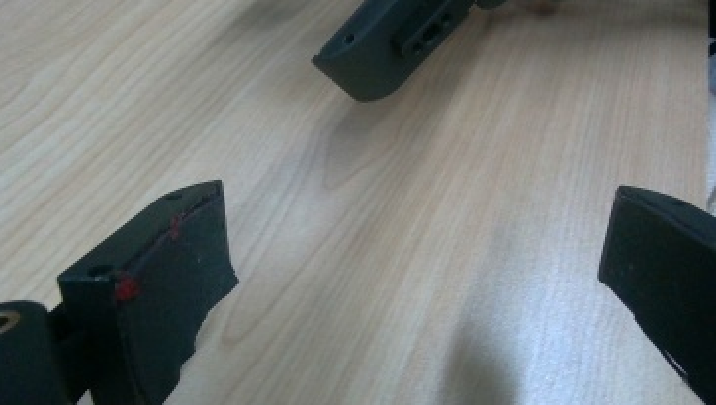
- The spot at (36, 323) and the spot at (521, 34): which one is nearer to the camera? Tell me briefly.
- Closer: the spot at (36, 323)
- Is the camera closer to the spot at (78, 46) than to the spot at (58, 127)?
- no
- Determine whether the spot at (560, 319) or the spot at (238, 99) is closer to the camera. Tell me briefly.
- The spot at (560, 319), by the look of it.
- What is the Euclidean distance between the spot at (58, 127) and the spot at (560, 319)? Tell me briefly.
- Around 18.6 centimeters.
